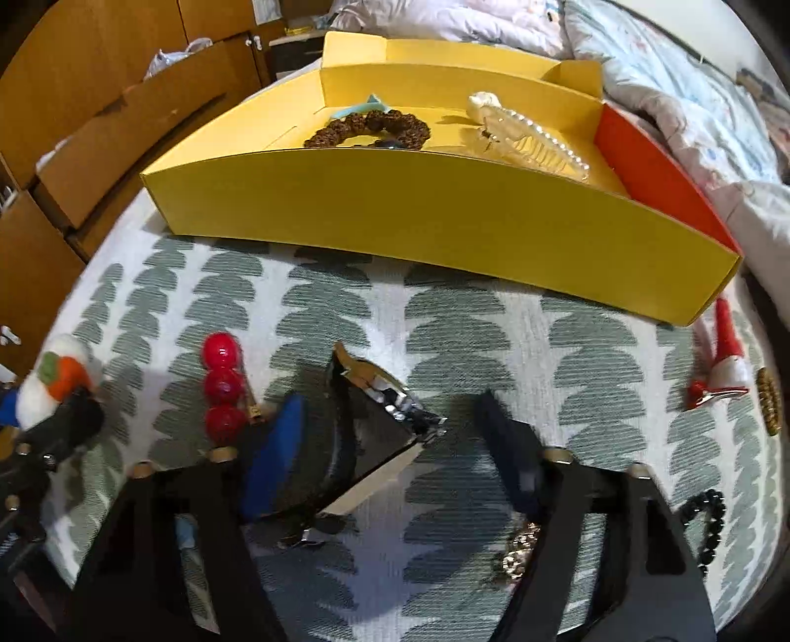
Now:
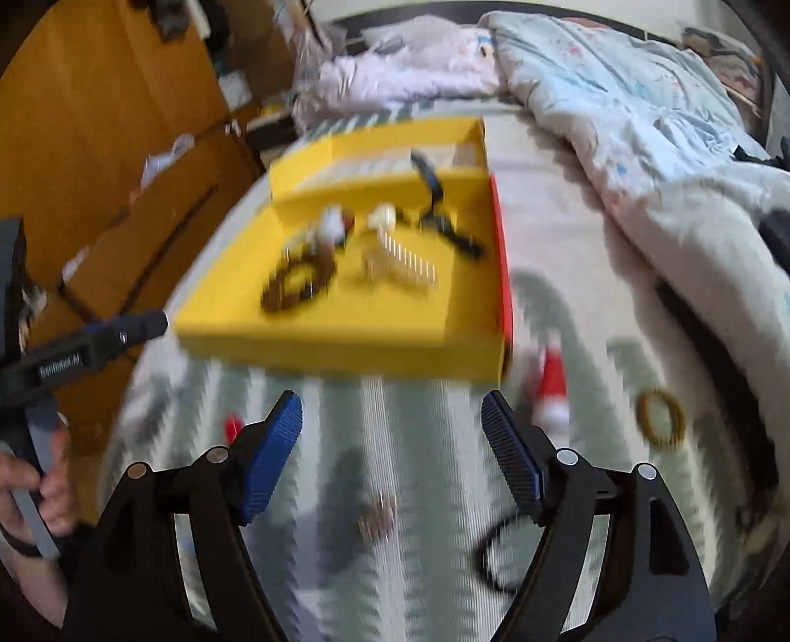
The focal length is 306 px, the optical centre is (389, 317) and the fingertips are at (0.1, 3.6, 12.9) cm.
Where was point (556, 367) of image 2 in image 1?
[730, 329]
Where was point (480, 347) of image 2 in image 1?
[704, 245]
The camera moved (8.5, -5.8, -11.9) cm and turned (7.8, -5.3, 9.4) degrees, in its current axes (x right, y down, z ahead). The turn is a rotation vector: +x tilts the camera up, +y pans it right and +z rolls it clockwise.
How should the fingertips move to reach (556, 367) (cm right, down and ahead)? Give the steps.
Same point in image 1: (730, 329)
Lens distortion: too large to triangulate
Depth: about 19.2 cm
Right of the camera: about 11.8 cm
Down from the camera: about 3.5 cm
Offset = (right, down, depth) - fingertips = (11.8, 3.5, 19.2) - (0.1, 3.6, 12.9) = (11.7, -0.1, 6.3) cm
Would closing now pinch that exact spot? no
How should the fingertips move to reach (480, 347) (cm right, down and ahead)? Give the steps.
Same point in image 1: (704, 245)
Lens distortion: too large to triangulate
Depth: about 18.0 cm
Right of the camera: about 5.5 cm
Down from the camera: about 1.8 cm
Offset = (right, down, depth) - fingertips = (5.5, 1.8, 18.0) - (0.1, 3.6, 12.9) = (5.4, -1.8, 5.1) cm
Would closing now pinch that exact spot? no
